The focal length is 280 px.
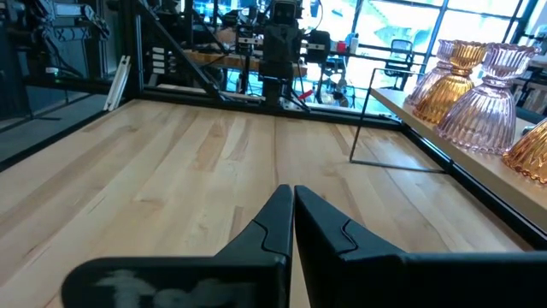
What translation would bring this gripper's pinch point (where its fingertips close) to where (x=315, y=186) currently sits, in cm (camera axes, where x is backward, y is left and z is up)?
(-33.6, -6.0, -3.4)

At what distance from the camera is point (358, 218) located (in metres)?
0.383

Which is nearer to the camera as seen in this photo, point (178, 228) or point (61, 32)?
point (178, 228)

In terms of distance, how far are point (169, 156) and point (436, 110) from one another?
0.397 m

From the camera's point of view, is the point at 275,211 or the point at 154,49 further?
the point at 154,49

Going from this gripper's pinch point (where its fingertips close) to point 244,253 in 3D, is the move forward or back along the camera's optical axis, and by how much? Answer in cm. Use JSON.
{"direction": "back", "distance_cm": 5.0}

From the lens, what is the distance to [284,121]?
73.2 centimetres

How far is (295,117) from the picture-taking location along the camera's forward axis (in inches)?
29.88

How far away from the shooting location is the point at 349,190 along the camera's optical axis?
17.75 inches

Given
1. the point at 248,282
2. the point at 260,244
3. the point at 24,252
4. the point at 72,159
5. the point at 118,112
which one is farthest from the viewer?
the point at 118,112

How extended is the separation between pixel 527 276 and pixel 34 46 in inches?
38.96

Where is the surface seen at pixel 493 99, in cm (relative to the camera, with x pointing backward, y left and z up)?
(-25.0, -20.2, 4.9)

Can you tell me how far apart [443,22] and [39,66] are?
4336 millimetres

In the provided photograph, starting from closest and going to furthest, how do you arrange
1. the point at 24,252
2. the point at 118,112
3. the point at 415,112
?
the point at 24,252, the point at 415,112, the point at 118,112

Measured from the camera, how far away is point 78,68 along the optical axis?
2.631 ft

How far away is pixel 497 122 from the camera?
9.73 inches

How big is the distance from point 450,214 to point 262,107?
491 millimetres

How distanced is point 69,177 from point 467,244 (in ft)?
1.787

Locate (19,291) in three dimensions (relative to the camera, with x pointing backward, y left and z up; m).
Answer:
(-0.229, 0.209, -0.114)

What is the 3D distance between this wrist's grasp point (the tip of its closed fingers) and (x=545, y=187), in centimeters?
20.2

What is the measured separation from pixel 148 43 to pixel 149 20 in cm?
6.6

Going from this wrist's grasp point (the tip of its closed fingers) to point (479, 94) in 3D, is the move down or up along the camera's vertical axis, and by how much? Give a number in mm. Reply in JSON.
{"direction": "up", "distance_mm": 74}

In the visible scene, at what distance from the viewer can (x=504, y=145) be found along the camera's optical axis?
24.8cm

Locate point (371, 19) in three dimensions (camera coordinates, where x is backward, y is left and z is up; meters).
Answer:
(-3.605, -1.299, 1.755)

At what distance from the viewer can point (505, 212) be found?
432 mm

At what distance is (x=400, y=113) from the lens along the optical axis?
0.368 metres

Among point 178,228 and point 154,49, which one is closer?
point 178,228
